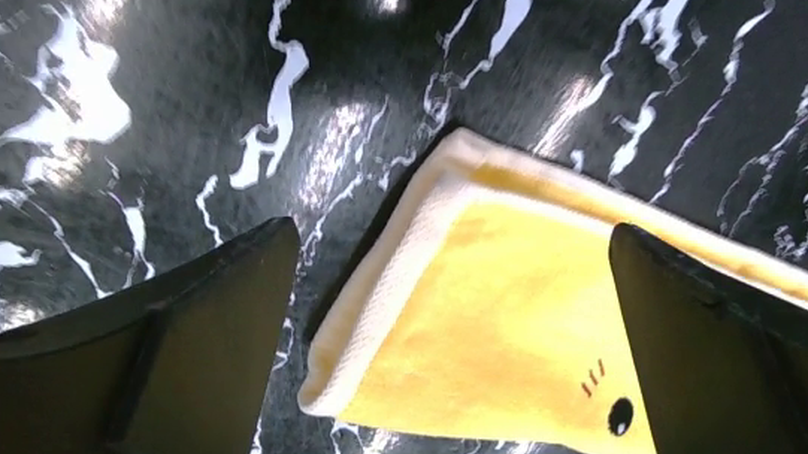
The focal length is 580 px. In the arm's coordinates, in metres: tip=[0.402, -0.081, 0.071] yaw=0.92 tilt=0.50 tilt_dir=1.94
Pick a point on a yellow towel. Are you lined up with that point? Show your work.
Yellow towel: pixel (474, 327)
Spot straight below the gripper: (408, 147)
Offset right in the picture ≈ 0.022 m
Offset up in the picture ≈ -0.077 m
Picture right, in the arm's axes = (cos(yaw), sin(yaw)) = (cos(0.92), sin(0.92)) = (0.606, 0.796)
Picture up, in the arm's axes = (-sin(yaw), cos(yaw)) = (-0.796, 0.606)
Move = offset right × picture right + offset up × picture up = 0.022 × (0.606, 0.796) + (-0.077) × (-0.796, 0.606) = (0.075, -0.029) m
Target = tip + move = (0.402, -0.081) + (0.075, -0.029) = (0.477, -0.110) m
Length of the move = √(0.075² + (-0.029)²) = 0.080 m
Lined up (within 0.02 m)? 0.080 ≥ 0.02, so no
